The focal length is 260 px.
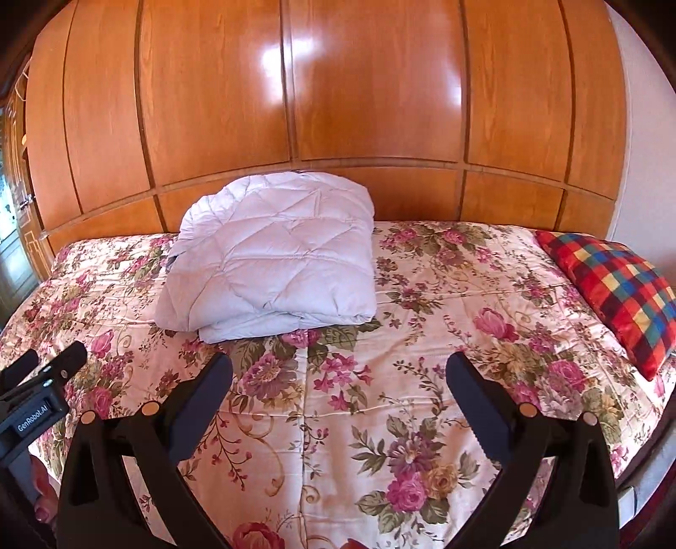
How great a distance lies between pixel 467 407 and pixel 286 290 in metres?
0.204

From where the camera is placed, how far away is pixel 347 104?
0.439 meters

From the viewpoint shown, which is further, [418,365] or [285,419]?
[418,365]

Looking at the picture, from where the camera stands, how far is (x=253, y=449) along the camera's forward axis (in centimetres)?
18.5

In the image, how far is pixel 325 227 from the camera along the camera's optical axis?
321 millimetres

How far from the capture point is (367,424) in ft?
0.672

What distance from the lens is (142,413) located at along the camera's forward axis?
0.059m

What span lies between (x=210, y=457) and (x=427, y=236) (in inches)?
19.07

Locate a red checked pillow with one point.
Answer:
(613,287)

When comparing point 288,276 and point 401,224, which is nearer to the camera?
point 288,276

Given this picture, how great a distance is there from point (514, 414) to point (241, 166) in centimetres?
60.8

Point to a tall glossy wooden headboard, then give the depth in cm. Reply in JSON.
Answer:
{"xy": [338, 106], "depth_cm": 44.2}

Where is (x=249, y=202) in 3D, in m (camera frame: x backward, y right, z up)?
(-0.362, -0.128, 0.120)

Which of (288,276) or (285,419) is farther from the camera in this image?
(288,276)

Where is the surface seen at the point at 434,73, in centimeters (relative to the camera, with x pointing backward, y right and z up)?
(-38.2, 20.1, 43.0)

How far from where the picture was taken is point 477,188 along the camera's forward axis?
52.9 cm

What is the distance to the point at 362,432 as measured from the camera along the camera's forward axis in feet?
0.651

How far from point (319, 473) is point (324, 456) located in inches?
0.64

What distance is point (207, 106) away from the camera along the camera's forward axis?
42.4 centimetres
